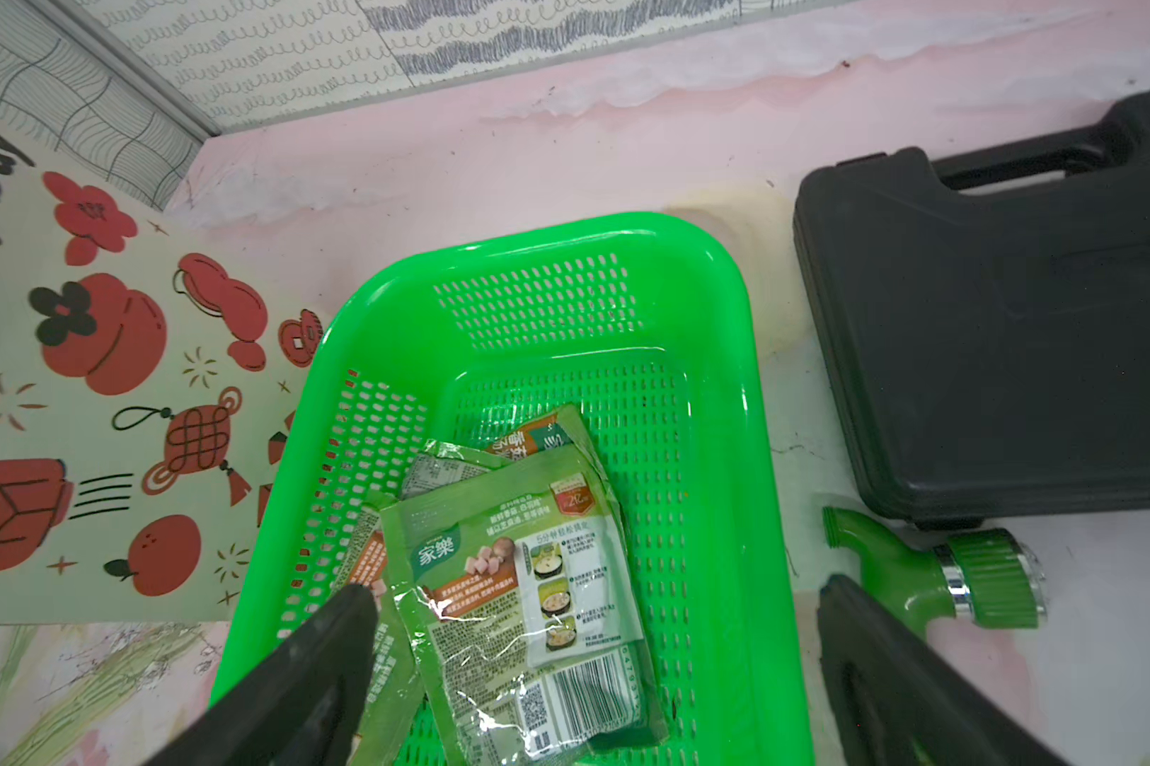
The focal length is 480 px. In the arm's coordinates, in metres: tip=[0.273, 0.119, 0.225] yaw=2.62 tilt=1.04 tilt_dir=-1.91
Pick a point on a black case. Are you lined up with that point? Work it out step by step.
Black case: at (1020, 320)
Spot straight below the gripper: (698, 631)
Error right in the image ≈ 0.166 m
Error up in the image ≈ 0.114 m
Image right, in the arm's axes = (cos(yaw), sin(yaw)) = (cos(2.62), sin(2.62)) = (-0.867, 0.498)
Image up, in the arm's axes = (-sin(yaw), cos(yaw)) = (-0.498, -0.867)
Move = error right * image right + error up * image up = 0.166 * (-0.867, 0.498) + 0.114 * (-0.498, -0.867) = (-0.201, -0.016) m
Target = tip + move = (0.273, 0.119) + (-0.201, -0.016) = (0.072, 0.103) m
Distance to move = sqrt((-0.201)^2 + (-0.016)^2) = 0.202 m
Lined up (within 0.02 m)? 0.202 >= 0.02, so no
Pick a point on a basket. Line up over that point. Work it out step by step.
Basket: at (725, 395)
Spot straight below the gripper: (698, 631)
Error right in the image ≈ 0.031 m
Error up in the image ≈ 0.088 m
Image right, in the arm's axes = (cos(yaw), sin(yaw)) = (cos(2.62), sin(2.62)) = (-0.867, 0.498)
Image up, in the arm's axes = (-sin(yaw), cos(yaw)) = (-0.498, -0.867)
Move = error right * image right + error up * image up = 0.031 * (-0.867, 0.498) + 0.088 * (-0.498, -0.867) = (-0.071, -0.061) m
Target = tip + move = (0.273, 0.119) + (-0.071, -0.061) = (0.202, 0.058) m
Distance to move = sqrt((-0.071)^2 + (-0.061)^2) = 0.094 m
Lined up before the move (within 0.02 m)? 0.094 >= 0.02, so no
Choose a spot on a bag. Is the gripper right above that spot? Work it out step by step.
Bag: at (64, 373)
Spot straight below the gripper: (698, 631)
Error right in the image ≈ -0.248 m
Error up in the image ≈ 0.088 m
Image right, in the arm's axes = (cos(yaw), sin(yaw)) = (cos(2.62), sin(2.62)) = (-0.867, 0.498)
Image up, in the arm's axes = (-sin(yaw), cos(yaw)) = (-0.498, -0.867)
Move = error right * image right + error up * image up = -0.248 * (-0.867, 0.498) + 0.088 * (-0.498, -0.867) = (0.171, -0.200) m
Target = tip + move = (0.273, 0.119) + (0.171, -0.200) = (0.444, -0.081) m
Distance to move = sqrt(0.171^2 + (-0.200)^2) = 0.263 m
Lined up (within 0.02 m)? 0.263 >= 0.02, so no
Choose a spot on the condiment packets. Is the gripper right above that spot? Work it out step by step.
Condiment packets: at (526, 580)
Spot straight below the gripper: (698, 631)
Error right in the image ≈ -0.086 m
Error up in the image ≈ 0.022 m
Image right, in the arm's axes = (cos(yaw), sin(yaw)) = (cos(2.62), sin(2.62)) = (-0.867, 0.498)
Image up, in the arm's axes = (-sin(yaw), cos(yaw)) = (-0.498, -0.867)
Move = error right * image right + error up * image up = -0.086 * (-0.867, 0.498) + 0.022 * (-0.498, -0.867) = (0.064, -0.062) m
Target = tip + move = (0.273, 0.119) + (0.064, -0.062) = (0.337, 0.057) m
Distance to move = sqrt(0.064^2 + (-0.062)^2) = 0.089 m
Lined up (within 0.02 m)? 0.089 >= 0.02, so no
